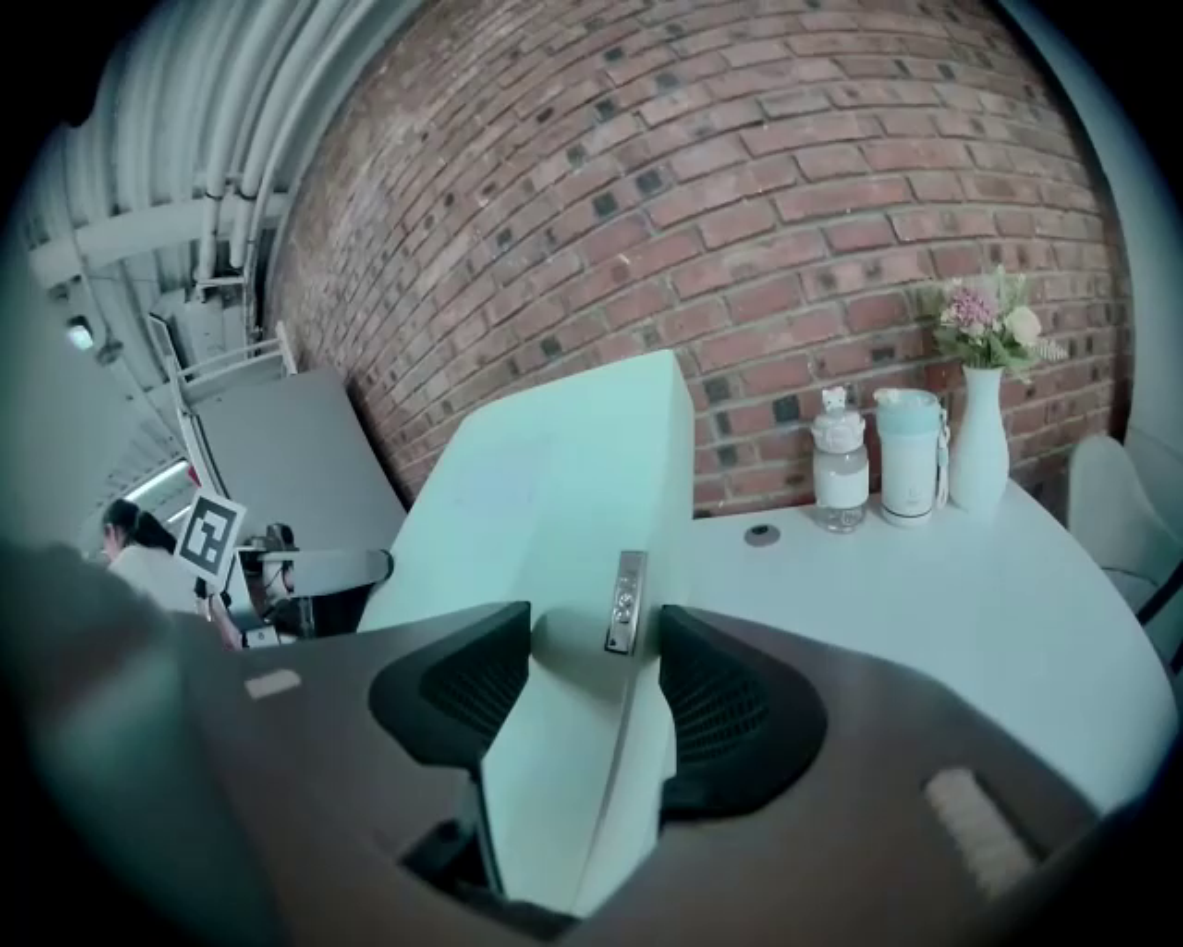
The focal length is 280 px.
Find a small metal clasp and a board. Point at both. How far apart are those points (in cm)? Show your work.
Small metal clasp: pixel (629, 605), depth ≈ 8.8 cm
Board: pixel (553, 483), depth ≈ 12.6 cm
Gap in the image plane ≈ 5.0 cm
Depth gap = 12.6 − 8.8 = 3.8 cm
Distance = √(gap in the image plane² + depth gap²) = √(5.0² + 3.8²) = 6.3 cm
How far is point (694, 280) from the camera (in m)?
0.360
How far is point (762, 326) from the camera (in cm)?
35.1
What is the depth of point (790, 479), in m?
0.427
